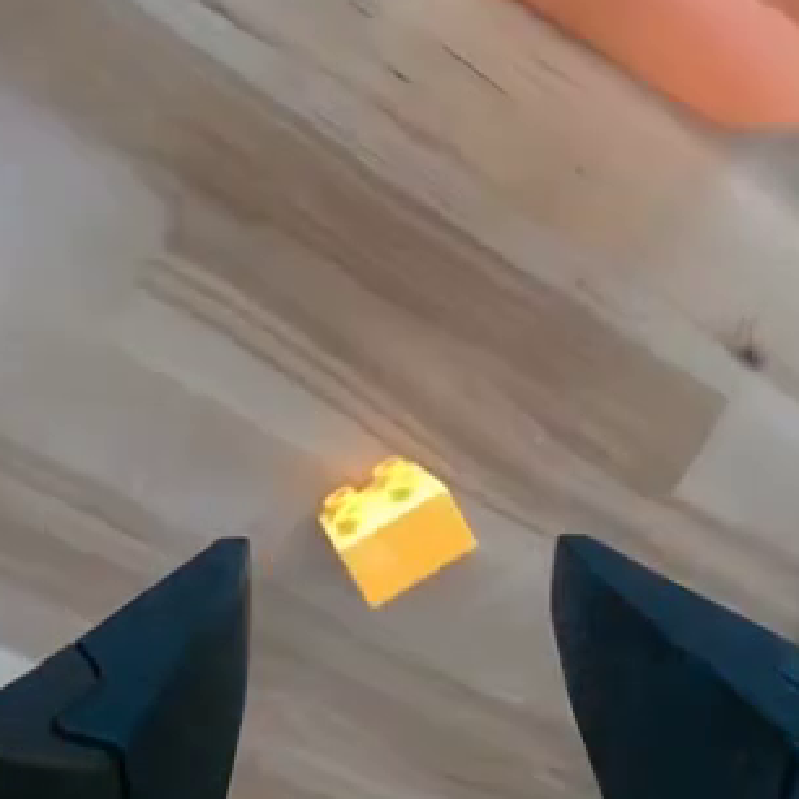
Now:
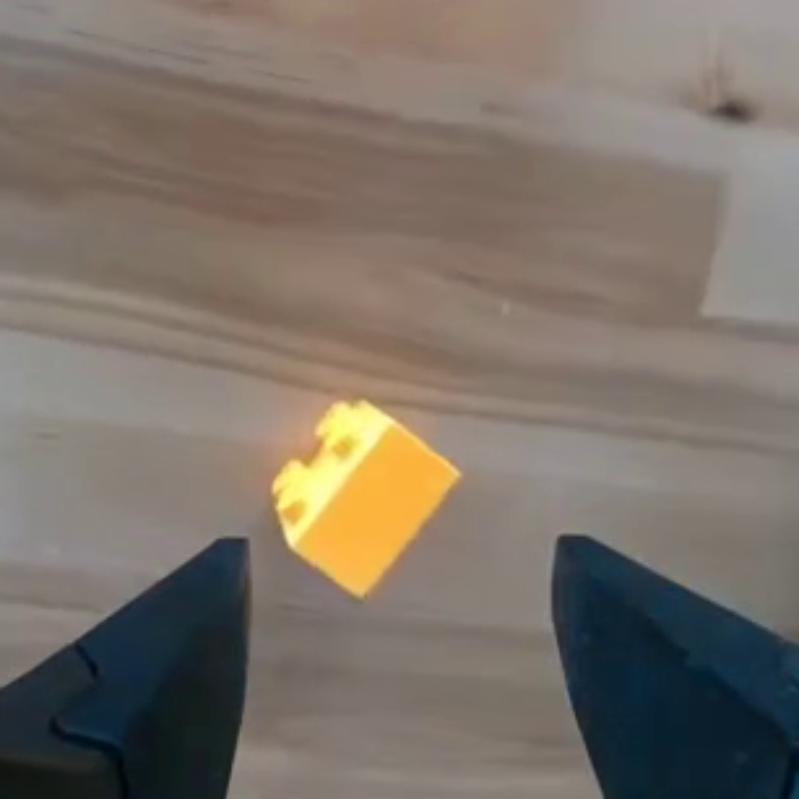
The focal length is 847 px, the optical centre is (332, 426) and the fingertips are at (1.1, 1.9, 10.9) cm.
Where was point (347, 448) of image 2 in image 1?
[403, 494]
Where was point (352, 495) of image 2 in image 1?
[397, 530]
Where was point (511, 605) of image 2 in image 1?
[475, 659]
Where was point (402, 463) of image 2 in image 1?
[440, 521]
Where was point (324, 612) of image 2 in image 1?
[334, 617]
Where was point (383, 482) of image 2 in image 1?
[422, 529]
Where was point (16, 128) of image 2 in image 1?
[246, 164]
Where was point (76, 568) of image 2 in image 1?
[151, 506]
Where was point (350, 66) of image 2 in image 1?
[497, 216]
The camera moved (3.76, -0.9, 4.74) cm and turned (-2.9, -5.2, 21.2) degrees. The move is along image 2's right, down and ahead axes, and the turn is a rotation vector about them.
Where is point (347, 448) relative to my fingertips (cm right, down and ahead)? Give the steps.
Same point in image 1: (403, 494)
Lens distortion: small
Without the rotation = (403, 494) rotated by (2.9, 5.2, -21.2) degrees = (492, 408)
Disparity in x = 492 − 347 = 145 px
Pixels from centre = 492 − 332 = 160 px
Depth = (focal length × move right − pixels from centre × move ahead) ÷ disparity = (847 × 3.76 − 160 × 4.74) ÷ 145 = (3184.72 − 758.4) ÷ 145 = 2426.32 ÷ 145 = 16.7 cm
Right of the camera = (x − centre x) × depth ÷ focal length = (347 − 332) × 16.7 ÷ 847 = 0.3 cm
Down from the camera = (y − centre y) × depth ÷ focal length = (448 − 426) × 16.7 ÷ 847 = 0.4 cm
Offset = (right, down, depth) − fingertips = (0.3, 0.4, 16.7) − (1.1, 1.9, 10.9) = (-0.8, -1.5, 5.8) cm
Between the fingers? no
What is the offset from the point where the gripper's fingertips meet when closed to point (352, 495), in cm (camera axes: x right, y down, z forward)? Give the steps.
Same point in image 1: (397, 530)
Lens distortion: small
Without the rotation = (397, 530) rotated by (2.9, 5.2, -21.2) degrees = (499, 444)
Disparity in x = 499 − 352 = 147 px
Pixels from centre = 499 − 332 = 167 px
Depth = (focal length × move right − pixels from centre × move ahead) ÷ disparity = (847 × 3.76 − 167 × 4.74) ÷ 147 = (3184.72 − 791.58) ÷ 147 = 2393.14 ÷ 147 = 16.3 cm
Right of the camera = (x − centre x) × depth ÷ focal length = (352 − 332) × 16.3 ÷ 847 = 0.4 cm
Down from the camera = (y − centre y) × depth ÷ focal length = (495 − 426) × 16.3 ÷ 847 = 1.3 cm
Offset = (right, down, depth) − fingertips = (0.4, 1.3, 16.3) − (1.1, 1.9, 10.9) = (-0.7, -0.6, 5.4) cm
Between the fingers? no
